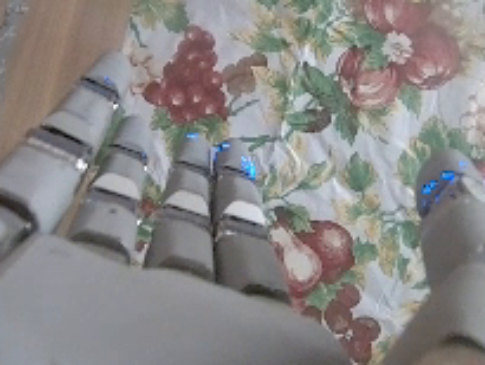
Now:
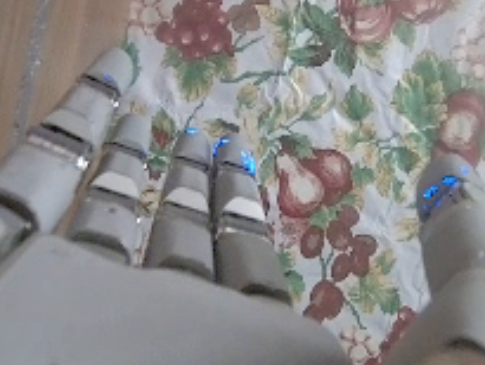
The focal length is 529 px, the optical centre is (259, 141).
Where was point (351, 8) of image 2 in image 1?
[353, 71]
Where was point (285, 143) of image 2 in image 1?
[280, 214]
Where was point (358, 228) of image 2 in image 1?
[359, 310]
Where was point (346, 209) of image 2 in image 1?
[347, 288]
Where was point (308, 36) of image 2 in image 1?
[307, 100]
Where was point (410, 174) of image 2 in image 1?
[416, 251]
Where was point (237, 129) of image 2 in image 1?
hidden
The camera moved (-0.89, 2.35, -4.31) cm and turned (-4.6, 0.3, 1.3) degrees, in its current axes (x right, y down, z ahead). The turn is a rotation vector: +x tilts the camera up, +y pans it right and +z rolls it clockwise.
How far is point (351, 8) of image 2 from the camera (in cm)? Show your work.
Match in image 1: (353, 71)
Lens distortion: small, but non-square pixels can throw off triangulation
Estimated depth ≈ 57.5 cm
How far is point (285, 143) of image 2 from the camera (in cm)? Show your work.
Match in image 1: (280, 214)
Lens distortion: small, but non-square pixels can throw off triangulation
Estimated depth ≈ 58.1 cm
